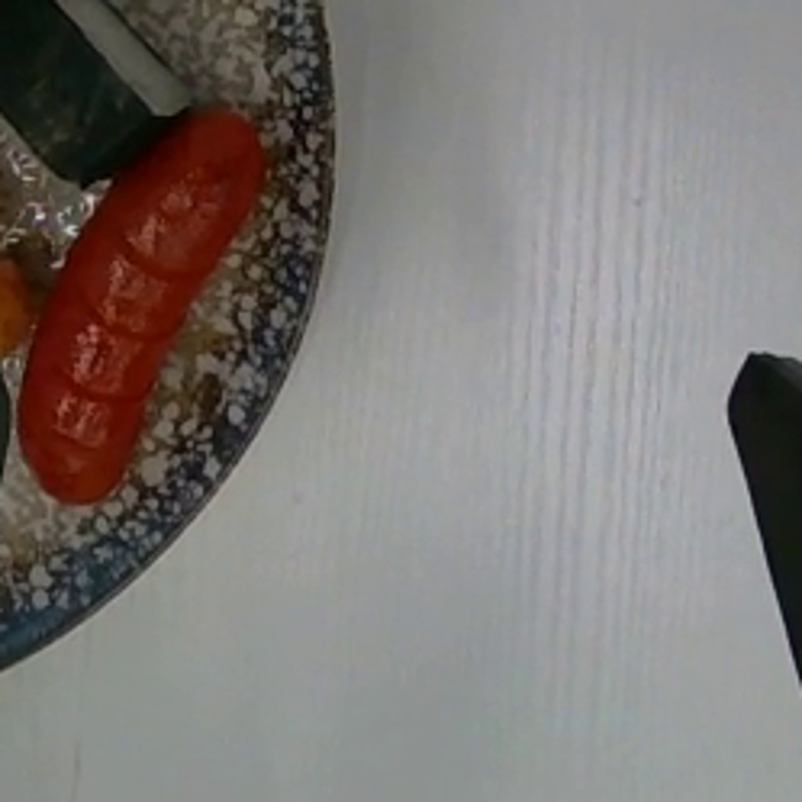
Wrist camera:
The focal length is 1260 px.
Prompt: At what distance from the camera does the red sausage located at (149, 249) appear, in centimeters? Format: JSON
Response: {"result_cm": 25.9}

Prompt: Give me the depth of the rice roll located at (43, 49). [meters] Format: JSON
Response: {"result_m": 0.240}

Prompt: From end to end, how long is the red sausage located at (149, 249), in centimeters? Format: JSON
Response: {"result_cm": 9.0}

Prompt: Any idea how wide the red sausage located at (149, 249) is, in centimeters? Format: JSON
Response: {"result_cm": 2.7}

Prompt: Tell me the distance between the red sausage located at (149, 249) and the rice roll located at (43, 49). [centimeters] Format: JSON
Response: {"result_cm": 4.6}

